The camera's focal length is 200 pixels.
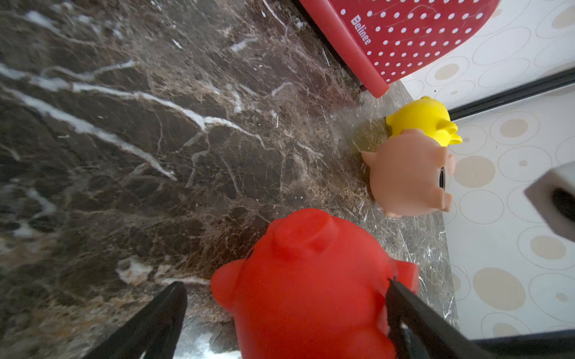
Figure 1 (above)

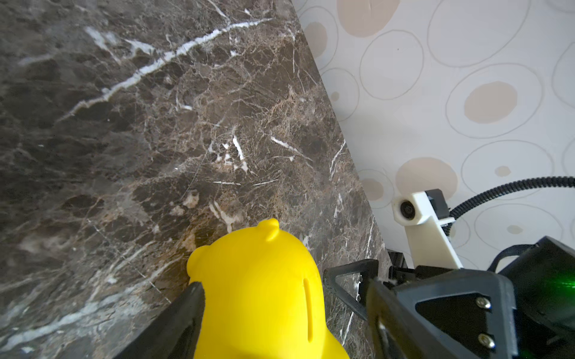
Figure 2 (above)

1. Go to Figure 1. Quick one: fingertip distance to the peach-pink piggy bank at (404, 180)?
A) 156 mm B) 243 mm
B)
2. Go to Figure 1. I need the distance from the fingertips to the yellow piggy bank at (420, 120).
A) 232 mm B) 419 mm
B)
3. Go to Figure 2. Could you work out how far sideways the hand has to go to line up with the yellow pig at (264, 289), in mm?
12 mm left
